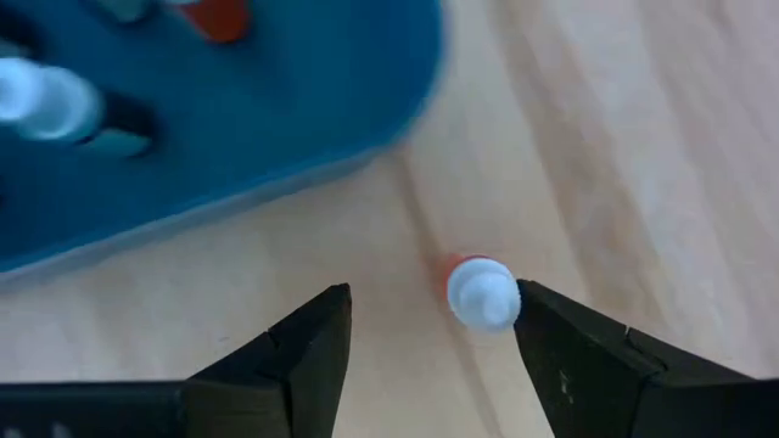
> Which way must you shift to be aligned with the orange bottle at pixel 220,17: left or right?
Relative to the gripper, the orange bottle at pixel 220,17 is on the left.
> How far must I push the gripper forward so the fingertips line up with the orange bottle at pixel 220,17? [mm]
The axial distance from the jaws to the orange bottle at pixel 220,17 is 38 mm.
